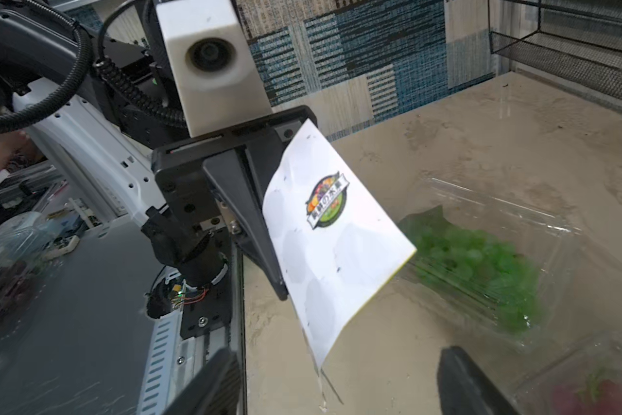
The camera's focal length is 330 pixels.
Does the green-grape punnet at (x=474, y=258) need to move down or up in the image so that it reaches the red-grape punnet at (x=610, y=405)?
Down.
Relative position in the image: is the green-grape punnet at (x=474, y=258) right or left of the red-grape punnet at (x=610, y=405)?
Left.
